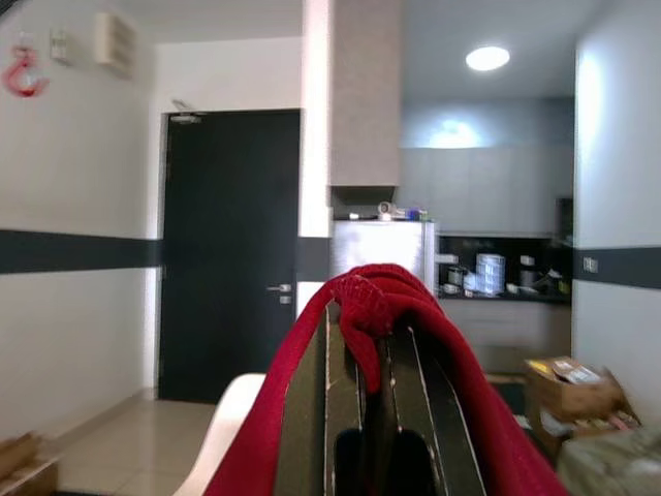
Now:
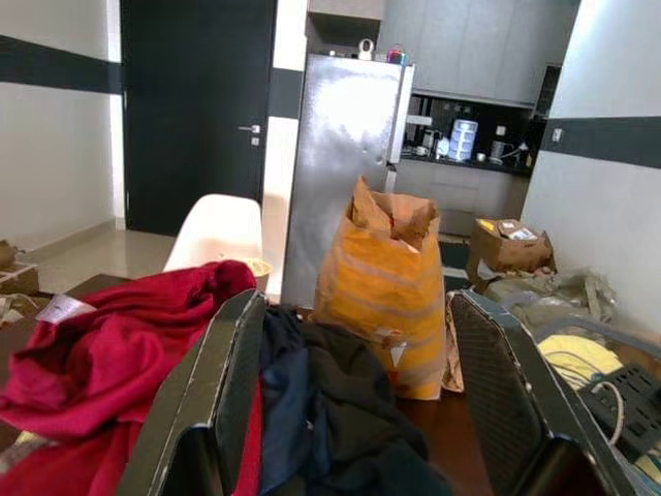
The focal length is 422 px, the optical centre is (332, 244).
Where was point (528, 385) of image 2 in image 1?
on the gripper
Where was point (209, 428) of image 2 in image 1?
on the gripper
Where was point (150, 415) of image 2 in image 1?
on the gripper
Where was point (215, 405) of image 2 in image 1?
on the gripper
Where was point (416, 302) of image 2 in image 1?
out of view
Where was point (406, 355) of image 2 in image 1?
out of view
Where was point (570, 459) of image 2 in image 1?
on the gripper
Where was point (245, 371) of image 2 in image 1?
on the gripper
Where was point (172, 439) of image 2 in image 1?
on the gripper
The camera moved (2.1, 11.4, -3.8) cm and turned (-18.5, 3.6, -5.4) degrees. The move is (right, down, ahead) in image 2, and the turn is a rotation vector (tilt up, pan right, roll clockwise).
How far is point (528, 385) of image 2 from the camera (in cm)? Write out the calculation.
In image 1: it moves with the camera, so can't triangulate
Depth ≈ 7.4 cm
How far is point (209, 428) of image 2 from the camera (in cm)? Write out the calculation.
In image 1: it moves with the camera, so can't triangulate
Depth ≈ 6.7 cm
